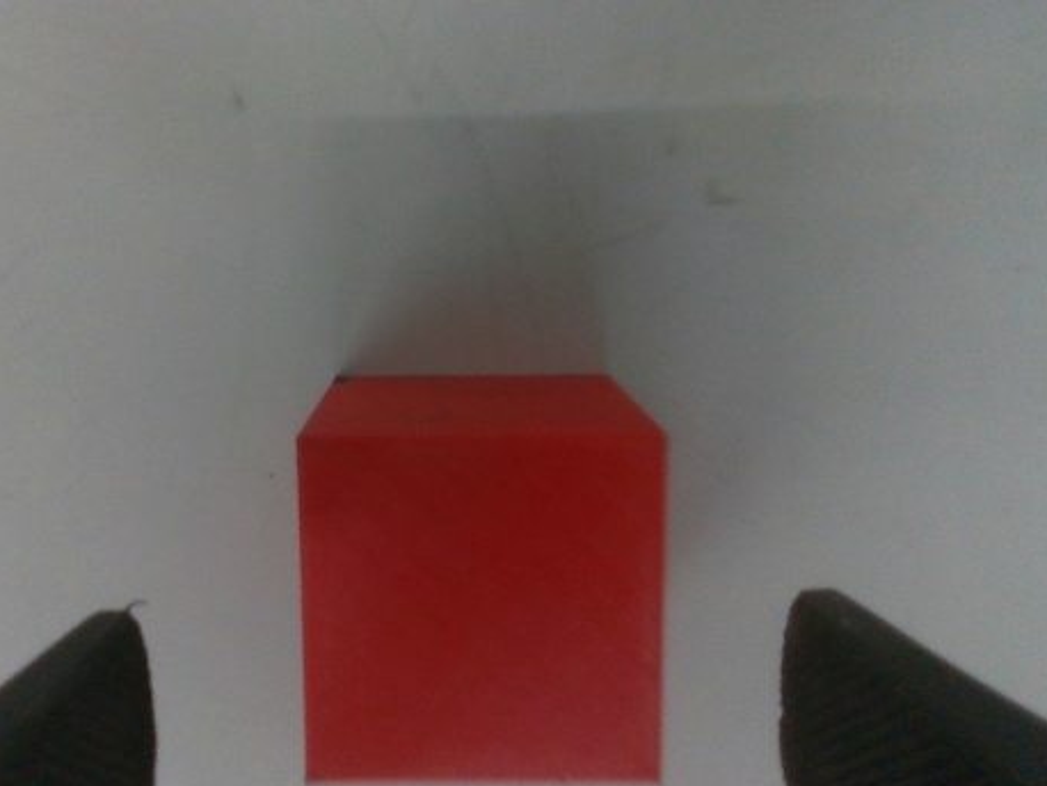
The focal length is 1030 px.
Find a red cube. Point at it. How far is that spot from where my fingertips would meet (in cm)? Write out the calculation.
Where the fingertips would meet: at (478, 665), depth ≈ 11.9 cm
Red cube: at (481, 579), depth ≈ 12.5 cm
Forward = object depth − fingertip depth = 12.5 − 11.9 = 0.6 cm
Right of the fingertips ≈ 0.1 cm
Down from the fingertips ≈ -0.9 cm
Distance = √(forward² + right² + down²) = √(0.6² + 0.1² + (-0.9)²) = 1.1 cm
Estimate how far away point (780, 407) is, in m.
0.18
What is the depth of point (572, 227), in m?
0.18
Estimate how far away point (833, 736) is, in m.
0.10
